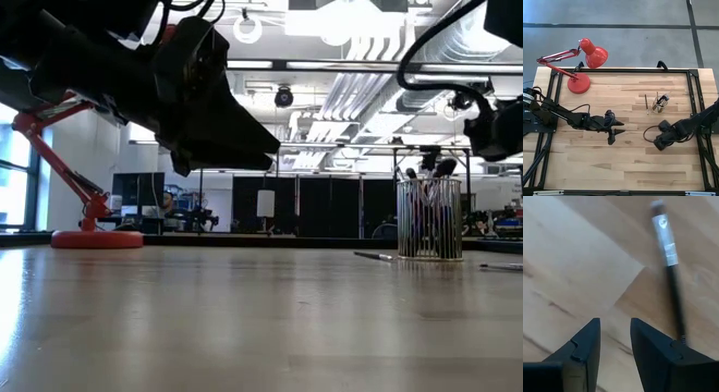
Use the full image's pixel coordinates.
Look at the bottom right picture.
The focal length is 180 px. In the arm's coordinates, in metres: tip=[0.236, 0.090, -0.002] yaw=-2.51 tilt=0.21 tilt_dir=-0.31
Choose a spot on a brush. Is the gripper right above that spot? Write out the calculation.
Brush: at (670, 264)
Spot straight below the gripper: (619, 316)
Gap right in the picture ≈ 0.032 m
Gap up in the picture ≈ 0.036 m
Picture right, in the arm's axes = (cos(yaw), sin(yaw)) = (cos(-2.51), sin(-2.51)) = (-0.807, -0.590)
Picture up, in the arm's axes = (-sin(yaw), cos(yaw)) = (0.590, -0.807)
Move = gap right · picture right + gap up · picture up = 0.032 · (-0.807, -0.590) + 0.036 · (0.590, -0.807) = (-0.005, -0.048) m
Target = tip + move = (0.236, 0.090) + (-0.005, -0.048) = (0.231, 0.042) m
Distance to move = √((-0.005)² + (-0.048)²) = 0.048 m
Lined up (within 0.02 m)? 0.048 ≥ 0.02, so no
